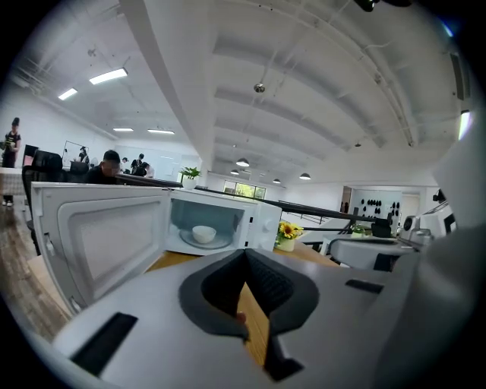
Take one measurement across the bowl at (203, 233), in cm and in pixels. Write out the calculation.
Actual size ≈ 9.0 cm
Opposite edges: (193, 235), (215, 235)
Size in pixels = 215 − 193 = 22 px
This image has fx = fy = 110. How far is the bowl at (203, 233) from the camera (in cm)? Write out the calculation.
Depth = focal length × actual size / size in pixels = 110 × 9.0 / 22 = 45.0 cm
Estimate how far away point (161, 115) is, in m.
3.010
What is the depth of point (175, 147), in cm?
443.7
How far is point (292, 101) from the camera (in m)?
2.526
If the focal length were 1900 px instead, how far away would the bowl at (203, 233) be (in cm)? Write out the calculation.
Depth = focal length × actual size / size in pixels = 1900 × 9.0 / 22 = 777.3 cm
